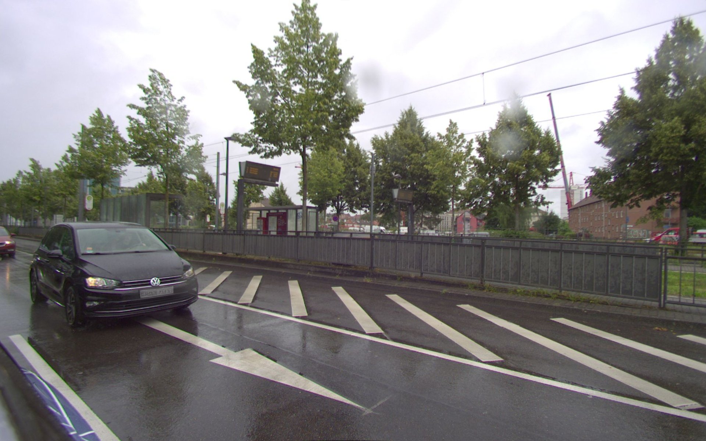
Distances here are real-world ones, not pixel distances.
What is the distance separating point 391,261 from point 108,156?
2253 centimetres

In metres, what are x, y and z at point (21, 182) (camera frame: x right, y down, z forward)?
(-39.45, -4.36, 44.35)

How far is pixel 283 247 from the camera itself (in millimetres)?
11691

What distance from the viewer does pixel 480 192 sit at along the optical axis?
103 feet

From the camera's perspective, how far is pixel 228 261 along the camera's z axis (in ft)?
43.9

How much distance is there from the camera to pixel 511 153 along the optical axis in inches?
1179

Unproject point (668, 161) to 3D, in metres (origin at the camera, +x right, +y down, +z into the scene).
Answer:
(18.77, -3.27, 21.48)

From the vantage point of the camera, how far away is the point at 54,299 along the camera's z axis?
5.98 metres

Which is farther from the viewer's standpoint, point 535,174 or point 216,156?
point 216,156

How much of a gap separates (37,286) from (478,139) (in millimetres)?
28923

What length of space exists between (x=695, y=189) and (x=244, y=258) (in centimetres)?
2800

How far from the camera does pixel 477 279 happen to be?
7.61 metres

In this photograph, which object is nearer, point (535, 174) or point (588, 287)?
point (588, 287)

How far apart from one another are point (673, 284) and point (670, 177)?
2409 centimetres

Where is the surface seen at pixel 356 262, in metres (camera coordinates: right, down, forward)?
(0.23, 1.12, 9.73)

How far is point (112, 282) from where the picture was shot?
18.8 ft

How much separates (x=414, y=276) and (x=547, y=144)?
2479cm

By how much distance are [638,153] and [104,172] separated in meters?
35.4

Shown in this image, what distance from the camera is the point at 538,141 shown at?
27.7 meters

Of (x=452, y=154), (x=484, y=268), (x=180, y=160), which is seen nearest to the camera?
(x=484, y=268)

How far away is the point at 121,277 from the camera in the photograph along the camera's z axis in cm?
596

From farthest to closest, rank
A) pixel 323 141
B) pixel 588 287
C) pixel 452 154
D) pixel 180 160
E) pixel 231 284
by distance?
pixel 452 154 > pixel 180 160 > pixel 231 284 > pixel 323 141 > pixel 588 287

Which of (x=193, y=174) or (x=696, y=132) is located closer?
(x=193, y=174)
